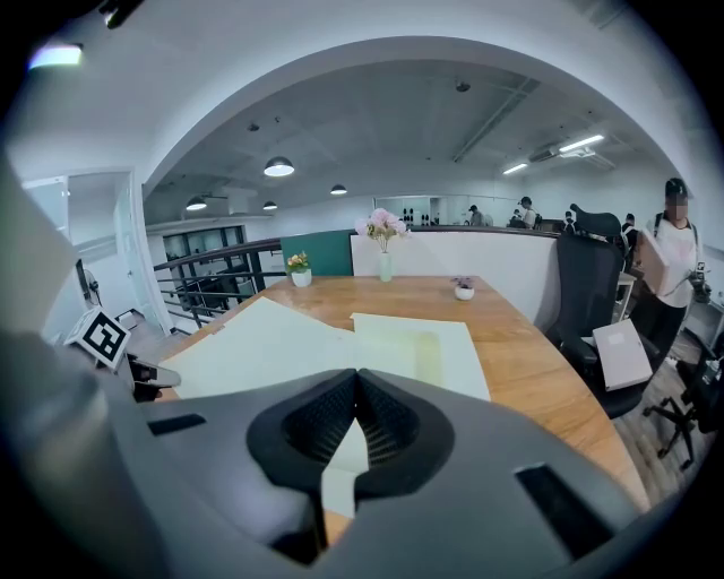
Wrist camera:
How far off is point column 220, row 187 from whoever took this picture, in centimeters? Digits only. 399.2
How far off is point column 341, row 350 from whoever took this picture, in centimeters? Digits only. 34.4
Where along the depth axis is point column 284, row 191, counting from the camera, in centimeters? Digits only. 564.5
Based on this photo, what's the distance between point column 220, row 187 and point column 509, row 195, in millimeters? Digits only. 9474
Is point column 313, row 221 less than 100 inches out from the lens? no
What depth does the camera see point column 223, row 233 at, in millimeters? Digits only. 5427
